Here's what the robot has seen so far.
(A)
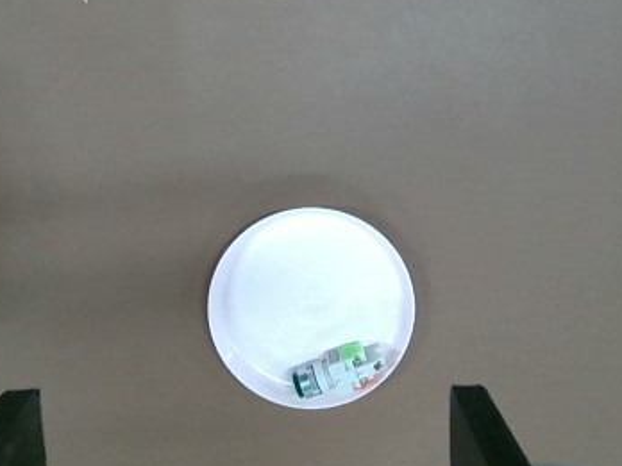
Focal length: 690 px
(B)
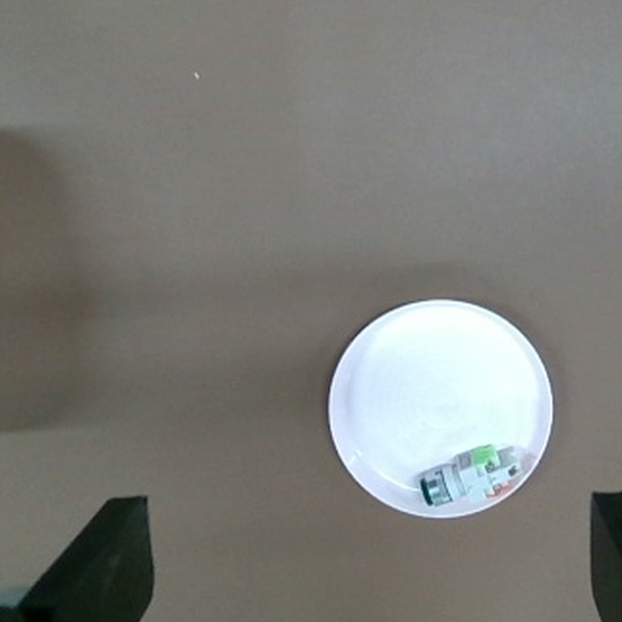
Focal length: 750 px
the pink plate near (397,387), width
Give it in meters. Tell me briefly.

Something like 0.186 m.

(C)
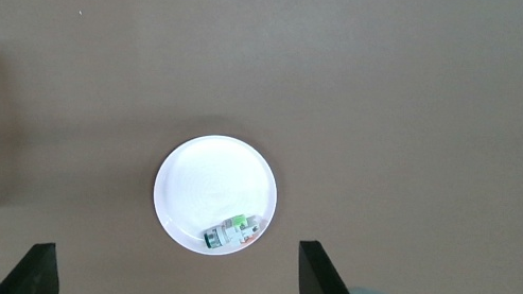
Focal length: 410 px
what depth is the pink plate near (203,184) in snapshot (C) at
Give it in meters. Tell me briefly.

Maybe 0.624 m.

